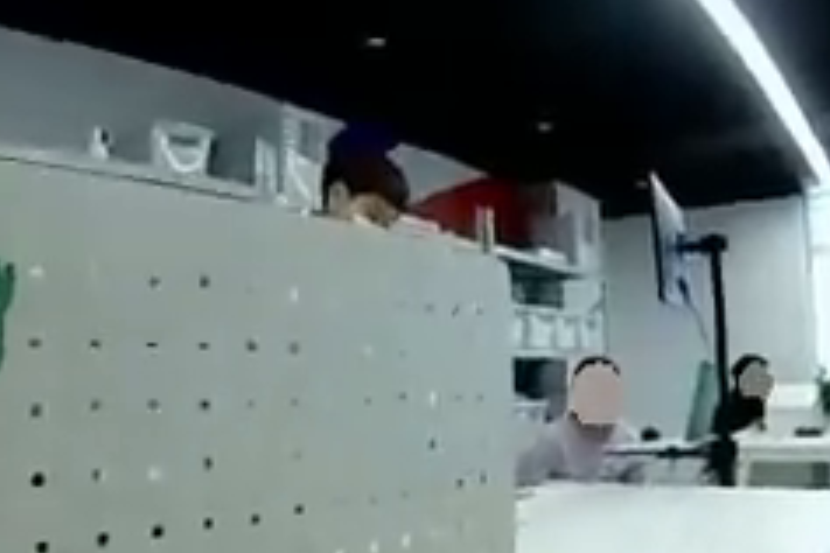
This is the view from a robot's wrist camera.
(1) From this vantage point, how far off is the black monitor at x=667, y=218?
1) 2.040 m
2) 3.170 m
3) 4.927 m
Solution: 1
